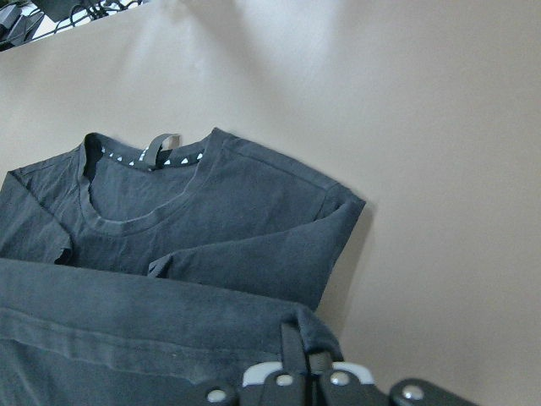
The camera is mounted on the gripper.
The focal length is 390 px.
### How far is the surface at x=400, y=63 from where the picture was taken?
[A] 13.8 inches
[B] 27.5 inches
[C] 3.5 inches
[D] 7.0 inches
[A] 13.8 inches

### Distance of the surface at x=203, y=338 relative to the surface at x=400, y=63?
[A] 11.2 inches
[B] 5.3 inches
[A] 11.2 inches

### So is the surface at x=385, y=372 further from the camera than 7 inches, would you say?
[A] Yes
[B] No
[A] Yes

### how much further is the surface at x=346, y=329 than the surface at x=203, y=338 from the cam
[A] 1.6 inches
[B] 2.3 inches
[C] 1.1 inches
[B] 2.3 inches

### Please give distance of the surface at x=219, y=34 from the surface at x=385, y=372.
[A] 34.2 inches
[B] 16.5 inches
[B] 16.5 inches

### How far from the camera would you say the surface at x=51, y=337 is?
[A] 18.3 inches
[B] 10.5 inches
[B] 10.5 inches

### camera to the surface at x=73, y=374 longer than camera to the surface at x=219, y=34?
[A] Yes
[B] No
[B] No

